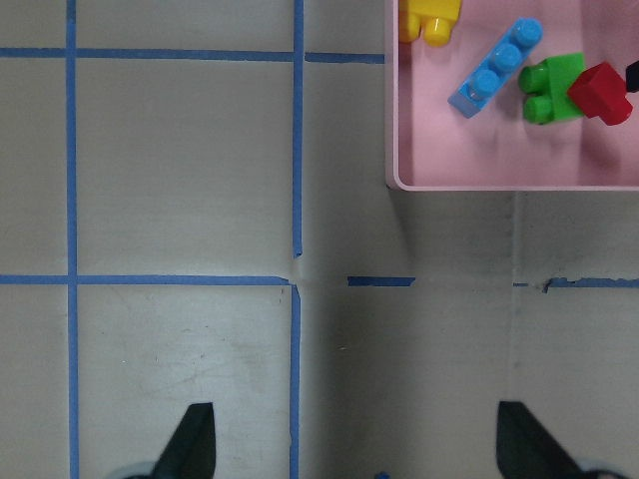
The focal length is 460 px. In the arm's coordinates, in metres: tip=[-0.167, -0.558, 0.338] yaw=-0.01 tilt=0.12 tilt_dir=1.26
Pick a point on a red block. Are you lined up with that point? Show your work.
Red block: at (597, 92)
Where the gripper would land: (325, 295)
Gap right in the image: about 0.259 m
Gap up in the image: about 0.196 m
Image right, in the arm's axes = (cos(yaw), sin(yaw)) = (cos(-0.01), sin(-0.01)) = (1.000, -0.010)
Image up, in the arm's axes = (-sin(yaw), cos(yaw)) = (0.010, 1.000)
Move = gap right * image right + gap up * image up = 0.259 * (1.000, -0.010) + 0.196 * (0.010, 1.000) = (0.261, 0.193) m
Goal = tip + move = (-0.167, -0.558) + (0.261, 0.193) = (0.094, -0.365) m
Distance to move = sqrt(0.261^2 + 0.193^2) = 0.325 m
Lined up (within 0.02 m)? 0.325 >= 0.02, so no
